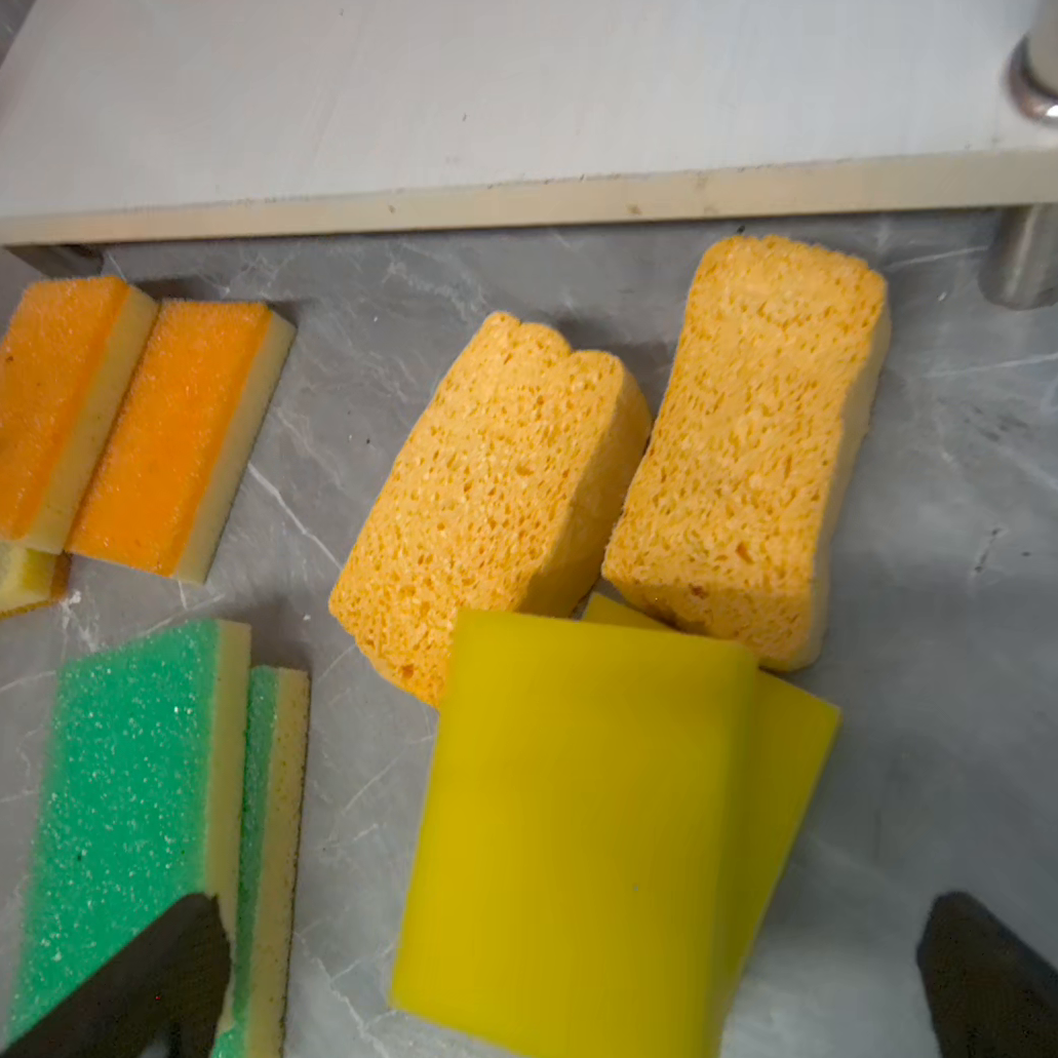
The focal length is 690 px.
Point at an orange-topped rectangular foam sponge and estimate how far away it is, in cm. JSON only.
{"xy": [205, 377], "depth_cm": 29.5}
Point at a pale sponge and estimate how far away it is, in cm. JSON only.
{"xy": [485, 531], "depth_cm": 20.6}
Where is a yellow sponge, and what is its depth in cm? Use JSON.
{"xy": [567, 953], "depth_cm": 14.2}
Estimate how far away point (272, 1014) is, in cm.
21.6
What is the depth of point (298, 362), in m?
0.308
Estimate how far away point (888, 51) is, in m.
0.166
